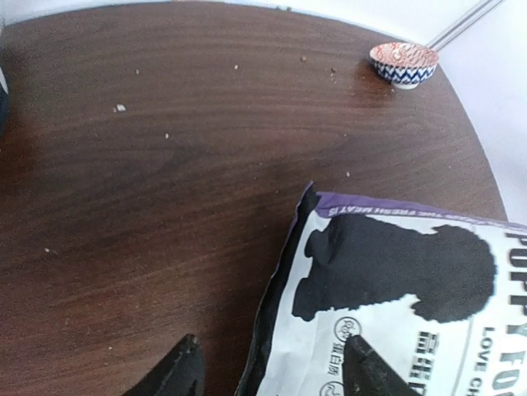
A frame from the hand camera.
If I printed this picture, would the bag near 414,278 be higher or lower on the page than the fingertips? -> Higher.
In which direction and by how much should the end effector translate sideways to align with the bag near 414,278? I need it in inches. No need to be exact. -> Right: 3 inches.
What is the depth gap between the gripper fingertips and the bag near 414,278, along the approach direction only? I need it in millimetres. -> 60 millimetres.
